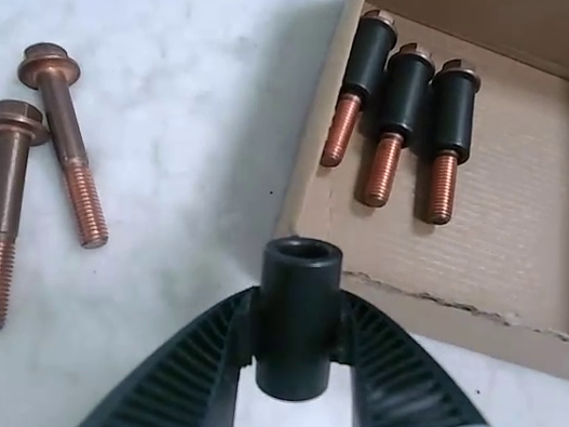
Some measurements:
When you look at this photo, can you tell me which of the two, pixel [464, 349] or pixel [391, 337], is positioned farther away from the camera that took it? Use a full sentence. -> Looking at pixel [464, 349] and pixel [391, 337], the one further back is pixel [464, 349].
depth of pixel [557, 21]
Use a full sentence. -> Pixel [557, 21] has a depth from the camera of 21.2 cm.
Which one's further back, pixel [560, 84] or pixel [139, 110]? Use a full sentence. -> Comparing how far pixel [560, 84] and pixel [139, 110] are from the camera, the farther is pixel [560, 84].
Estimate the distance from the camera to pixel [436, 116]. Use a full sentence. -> The depth at pixel [436, 116] is 20.0 cm.
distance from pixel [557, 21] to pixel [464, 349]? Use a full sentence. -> As the crow flies, pixel [557, 21] to pixel [464, 349] is 15.0 cm.
